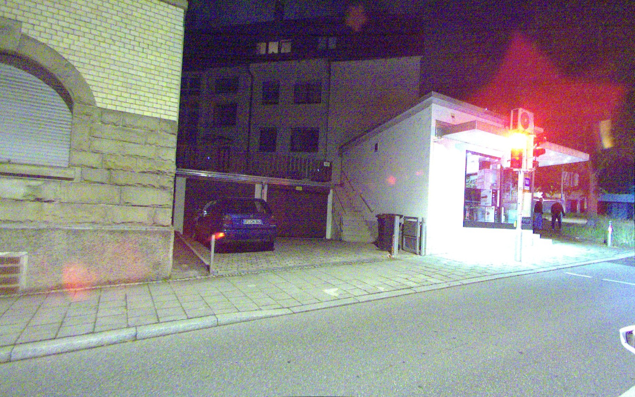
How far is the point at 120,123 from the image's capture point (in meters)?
5.24

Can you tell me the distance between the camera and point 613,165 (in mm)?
35118

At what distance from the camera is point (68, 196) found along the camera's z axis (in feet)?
16.2

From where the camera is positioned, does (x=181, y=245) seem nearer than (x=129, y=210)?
No

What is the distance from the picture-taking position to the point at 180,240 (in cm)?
930

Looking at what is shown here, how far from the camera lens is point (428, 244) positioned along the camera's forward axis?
901 centimetres

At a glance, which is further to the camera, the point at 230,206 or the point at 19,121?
the point at 230,206

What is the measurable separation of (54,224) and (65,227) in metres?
0.14

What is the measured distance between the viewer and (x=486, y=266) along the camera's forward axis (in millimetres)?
7398

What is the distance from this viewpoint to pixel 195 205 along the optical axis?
12.0 meters

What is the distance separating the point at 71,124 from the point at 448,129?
8114 mm

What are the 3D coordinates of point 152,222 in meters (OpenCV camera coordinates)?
(-2.84, 0.35, 5.51)

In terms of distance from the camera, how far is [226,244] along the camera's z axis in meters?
9.30

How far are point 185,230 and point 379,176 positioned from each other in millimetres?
7373

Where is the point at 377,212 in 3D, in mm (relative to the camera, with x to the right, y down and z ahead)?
(2121, 412, 11926)

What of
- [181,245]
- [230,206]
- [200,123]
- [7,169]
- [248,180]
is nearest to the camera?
[7,169]

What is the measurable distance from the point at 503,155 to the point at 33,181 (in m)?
10.4

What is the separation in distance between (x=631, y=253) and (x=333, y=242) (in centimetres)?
935

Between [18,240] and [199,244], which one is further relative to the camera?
[199,244]

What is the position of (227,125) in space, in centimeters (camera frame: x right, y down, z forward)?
(-548, -429, 1928)

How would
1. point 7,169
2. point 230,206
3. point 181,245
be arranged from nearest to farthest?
point 7,169 < point 230,206 < point 181,245

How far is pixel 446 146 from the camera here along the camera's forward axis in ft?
30.7

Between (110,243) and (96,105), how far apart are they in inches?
83.0
